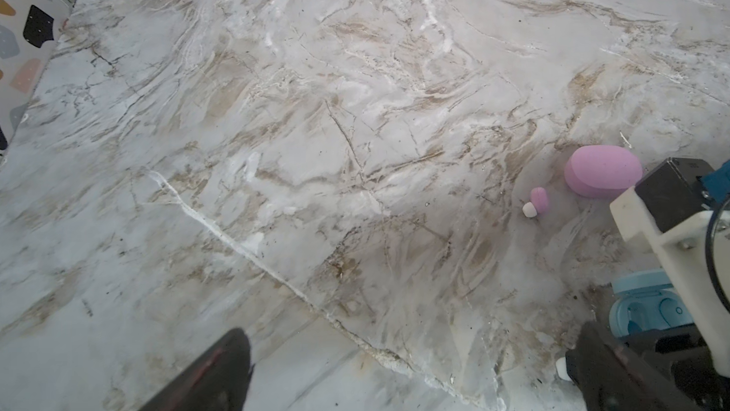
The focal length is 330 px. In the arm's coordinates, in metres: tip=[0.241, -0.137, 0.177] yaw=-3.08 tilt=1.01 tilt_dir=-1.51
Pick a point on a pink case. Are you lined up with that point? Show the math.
Pink case: pixel (602, 169)
Where the gripper would land if lowered straight down: (411, 363)
Error right in the picture ~ 0.165 m
Error up in the picture ~ 0.132 m
Picture right, in the arm's axes = (cos(yaw), sin(yaw)) = (cos(-3.08), sin(-3.08)) = (-0.998, -0.062)
Picture up, in the arm's axes = (-sin(yaw), cos(yaw)) = (0.062, -0.998)
Move = error right * picture right + error up * picture up = 0.165 * (-0.998, -0.062) + 0.132 * (0.062, -0.998) = (-0.156, -0.142) m
New position = tip + move = (0.241, -0.137) + (-0.156, -0.142) = (0.085, -0.279) m
Length of the move = sqrt((-0.156)**2 + (-0.142)**2) = 0.211 m
Lined up (within 0.02 m)? 0.211 >= 0.02, so no
